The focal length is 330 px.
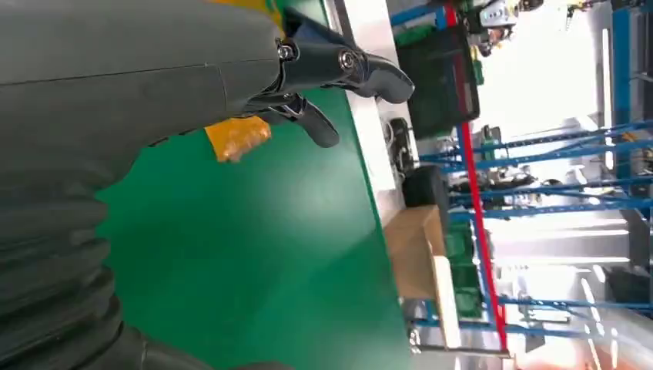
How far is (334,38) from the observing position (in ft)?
1.886

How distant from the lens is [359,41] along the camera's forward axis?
0.928 meters

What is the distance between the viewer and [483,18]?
314.6 centimetres

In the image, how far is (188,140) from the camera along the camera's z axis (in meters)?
0.372
